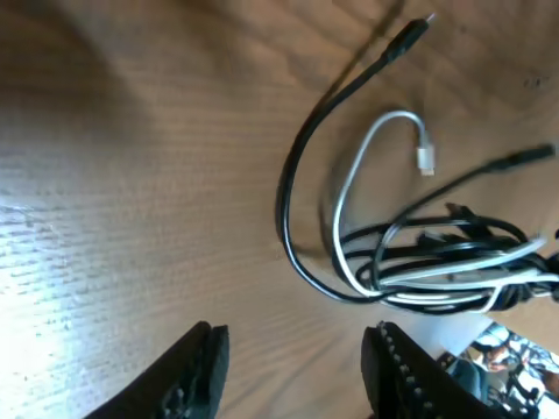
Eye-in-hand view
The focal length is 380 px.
distance camera the surface at (200, 127)
[A] 7.3 cm
[B] 14.0 cm

B

Not the pixel distance, the real one: how far is the surface at (200, 127) from the surface at (447, 178)?
[A] 16.3 cm
[B] 25.2 cm

B

I'd like the distance from the camera to the surface at (447, 178).
[A] 32.1 cm
[B] 15.0 cm

A

I'd like to know how much farther the surface at (328, 366) is than the surface at (41, 163) from where the camera is.
[A] 39.3 cm
[B] 148.1 cm
[C] 76.2 cm
[D] 20.2 cm

D

In the actual world, the surface at (290, 33) is how far from the surface at (405, 141)?
[A] 21.1 cm
[B] 7.8 cm
[C] 12.8 cm

C

Tell which is farther away: the surface at (290, 33) or the surface at (492, 18).
[A] the surface at (492, 18)
[B] the surface at (290, 33)

A

